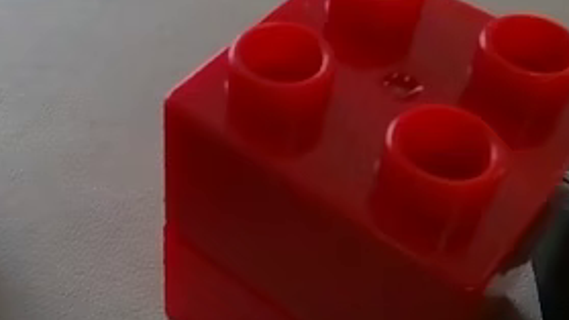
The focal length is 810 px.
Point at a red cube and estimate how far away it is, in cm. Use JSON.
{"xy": [372, 151], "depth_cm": 7.5}
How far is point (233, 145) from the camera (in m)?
0.075
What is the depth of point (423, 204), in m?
0.067
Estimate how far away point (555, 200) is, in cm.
8.4
